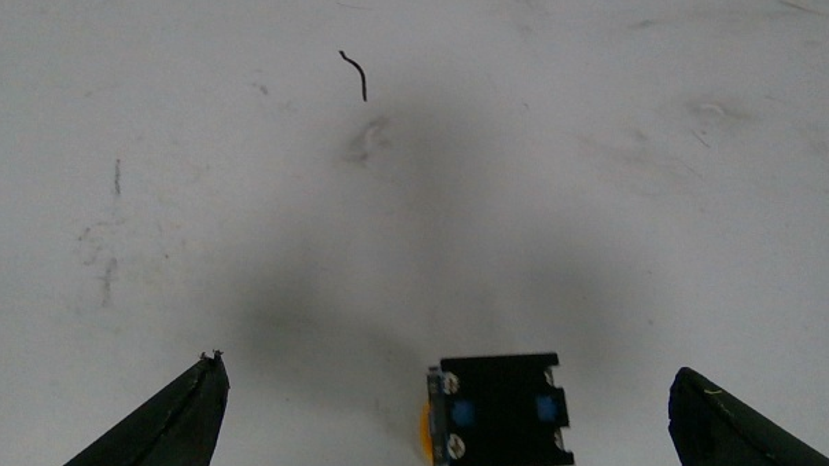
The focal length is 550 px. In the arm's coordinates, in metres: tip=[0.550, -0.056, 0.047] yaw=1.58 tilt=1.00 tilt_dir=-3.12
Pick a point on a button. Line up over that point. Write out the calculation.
Button: pixel (500, 414)
Going straight down, the gripper lands at: (422, 415)
Offset right in the picture ≈ 0.019 m
Offset up in the picture ≈ -0.001 m
Picture right, in the arm's axes = (cos(yaw), sin(yaw)) = (cos(1.58), sin(1.58)) = (-0.009, 1.000)
Picture up, in the arm's axes = (-sin(yaw), cos(yaw)) = (-1.000, -0.009)
Move = offset right × picture right + offset up × picture up = 0.019 × (-0.009, 1.000) + (-0.001) × (-1.000, -0.009) = (0.001, 0.019) m
Goal = tip + move = (0.550, -0.056) + (0.001, 0.019) = (0.551, -0.037) m
Length of the move = √(0.001² + 0.019²) = 0.019 m
Lined up before moving (within 0.02 m)? 0.019 < 0.02, so yes
